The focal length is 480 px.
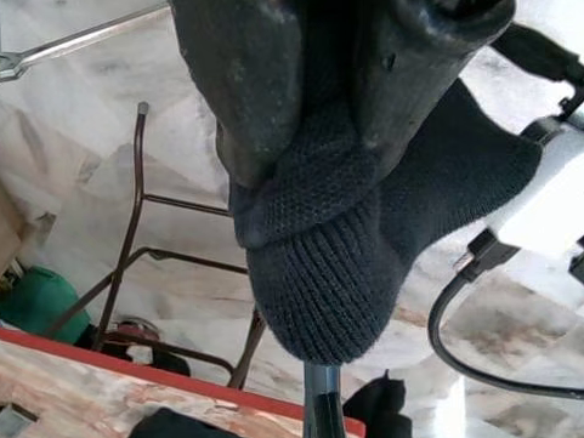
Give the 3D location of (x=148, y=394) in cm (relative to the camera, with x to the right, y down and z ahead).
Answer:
(-20.4, 25.1, 68.1)

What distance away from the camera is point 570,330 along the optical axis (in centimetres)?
144.8

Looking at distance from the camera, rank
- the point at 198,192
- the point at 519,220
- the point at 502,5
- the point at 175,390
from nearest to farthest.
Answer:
the point at 502,5 < the point at 519,220 < the point at 175,390 < the point at 198,192

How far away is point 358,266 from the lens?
0.072 metres

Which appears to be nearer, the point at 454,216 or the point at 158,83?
the point at 454,216

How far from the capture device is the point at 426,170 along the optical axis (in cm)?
11.2

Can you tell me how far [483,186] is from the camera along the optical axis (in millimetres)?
124

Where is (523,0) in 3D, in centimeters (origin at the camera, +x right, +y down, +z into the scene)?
(38.7, -36.5, 82.1)

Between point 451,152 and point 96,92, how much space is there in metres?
1.180

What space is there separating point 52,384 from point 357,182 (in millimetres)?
823

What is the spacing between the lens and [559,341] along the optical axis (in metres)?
1.500

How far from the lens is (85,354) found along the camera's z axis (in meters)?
0.667

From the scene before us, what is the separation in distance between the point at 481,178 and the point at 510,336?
159.8cm

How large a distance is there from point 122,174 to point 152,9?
54.0cm

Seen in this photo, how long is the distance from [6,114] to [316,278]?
1.461 metres

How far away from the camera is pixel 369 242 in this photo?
74 mm

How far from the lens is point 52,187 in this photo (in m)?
1.451

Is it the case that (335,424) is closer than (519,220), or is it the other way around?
(335,424)

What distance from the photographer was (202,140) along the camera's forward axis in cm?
118.0

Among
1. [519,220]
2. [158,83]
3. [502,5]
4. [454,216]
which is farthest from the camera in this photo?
[158,83]

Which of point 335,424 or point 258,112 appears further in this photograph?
point 335,424

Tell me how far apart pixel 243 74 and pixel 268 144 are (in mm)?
13

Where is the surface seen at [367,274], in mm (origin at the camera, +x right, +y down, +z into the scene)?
(11, 8, 74)
